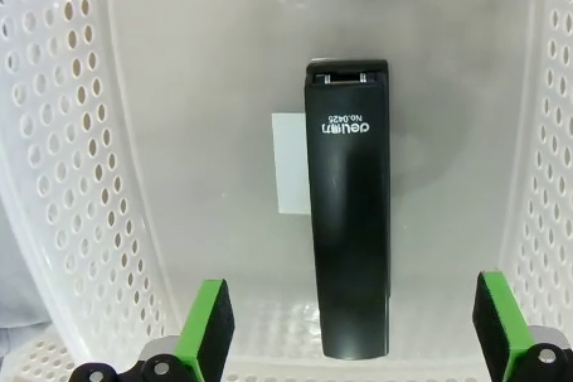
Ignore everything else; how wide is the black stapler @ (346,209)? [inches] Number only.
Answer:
1.1
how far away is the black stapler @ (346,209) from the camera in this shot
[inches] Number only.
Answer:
6.2
